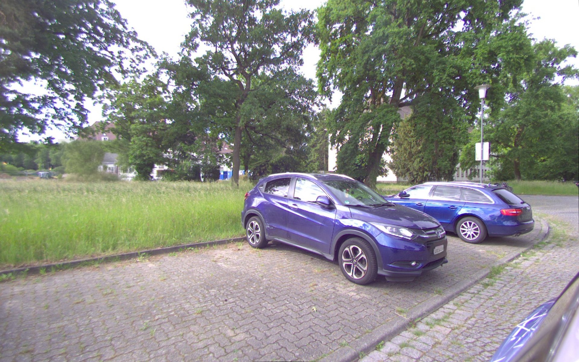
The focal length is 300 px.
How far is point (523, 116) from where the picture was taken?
43955 mm

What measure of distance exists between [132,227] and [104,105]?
46.1m

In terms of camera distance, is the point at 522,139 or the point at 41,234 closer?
the point at 41,234

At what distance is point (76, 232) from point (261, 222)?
341cm

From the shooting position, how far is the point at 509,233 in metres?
6.92

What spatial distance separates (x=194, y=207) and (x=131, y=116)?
45.7 metres

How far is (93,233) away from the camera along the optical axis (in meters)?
5.86

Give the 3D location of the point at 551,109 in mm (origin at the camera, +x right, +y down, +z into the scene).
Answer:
(38800, -9595, 43634)

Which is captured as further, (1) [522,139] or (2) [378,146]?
(1) [522,139]

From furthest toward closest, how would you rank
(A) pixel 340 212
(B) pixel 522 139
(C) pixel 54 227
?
(B) pixel 522 139, (C) pixel 54 227, (A) pixel 340 212

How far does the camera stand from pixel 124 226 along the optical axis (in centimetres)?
606

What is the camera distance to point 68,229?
5.44 meters

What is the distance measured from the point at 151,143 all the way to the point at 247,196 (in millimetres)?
41822

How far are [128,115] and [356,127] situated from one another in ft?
123

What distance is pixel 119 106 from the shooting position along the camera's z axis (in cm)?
4535

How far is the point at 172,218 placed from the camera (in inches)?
273

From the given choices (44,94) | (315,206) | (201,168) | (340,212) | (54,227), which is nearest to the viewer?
(340,212)

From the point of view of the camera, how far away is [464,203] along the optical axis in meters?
7.57

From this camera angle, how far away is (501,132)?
46438mm

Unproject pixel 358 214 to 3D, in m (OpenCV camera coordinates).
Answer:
(1.09, 0.53, 4.47)

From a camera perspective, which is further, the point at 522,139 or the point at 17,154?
the point at 522,139

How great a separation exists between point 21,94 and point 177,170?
21253mm

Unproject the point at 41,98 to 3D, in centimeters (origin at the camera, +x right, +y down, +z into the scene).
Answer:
(-1749, -545, 2144)
